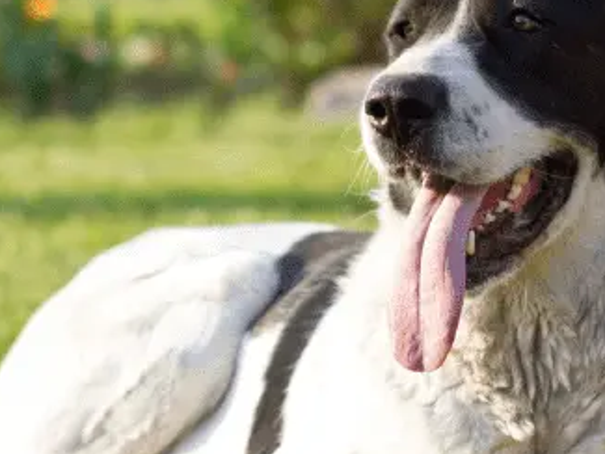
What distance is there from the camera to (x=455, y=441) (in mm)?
3362

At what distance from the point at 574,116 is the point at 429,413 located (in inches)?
26.2

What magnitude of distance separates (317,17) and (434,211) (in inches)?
350

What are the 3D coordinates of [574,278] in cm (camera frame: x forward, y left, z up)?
(341, -55, -10)

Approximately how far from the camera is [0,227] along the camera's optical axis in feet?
27.5

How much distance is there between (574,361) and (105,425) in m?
1.30

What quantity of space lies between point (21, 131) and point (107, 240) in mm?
3831

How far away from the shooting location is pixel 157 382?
13.5ft

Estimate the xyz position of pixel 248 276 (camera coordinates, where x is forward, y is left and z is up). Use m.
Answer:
(4.28, 0.14, -0.12)

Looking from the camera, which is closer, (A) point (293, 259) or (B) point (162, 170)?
(A) point (293, 259)

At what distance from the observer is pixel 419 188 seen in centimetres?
338

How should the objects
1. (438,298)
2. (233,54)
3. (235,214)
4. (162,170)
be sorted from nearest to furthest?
1. (438,298)
2. (235,214)
3. (162,170)
4. (233,54)

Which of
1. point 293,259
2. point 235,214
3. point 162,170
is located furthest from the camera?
point 162,170

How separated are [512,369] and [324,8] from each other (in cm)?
886

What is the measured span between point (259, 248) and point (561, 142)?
4.31 ft

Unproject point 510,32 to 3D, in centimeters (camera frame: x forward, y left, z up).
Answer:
(337, -42, 39)

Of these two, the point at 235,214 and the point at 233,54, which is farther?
the point at 233,54

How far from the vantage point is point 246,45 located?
40.9 ft

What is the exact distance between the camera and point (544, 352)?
11.2 feet

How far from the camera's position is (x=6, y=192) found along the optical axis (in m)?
9.38

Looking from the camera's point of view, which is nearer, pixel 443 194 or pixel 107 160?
pixel 443 194

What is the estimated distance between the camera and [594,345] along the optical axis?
11.2 feet

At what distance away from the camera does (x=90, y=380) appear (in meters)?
4.17
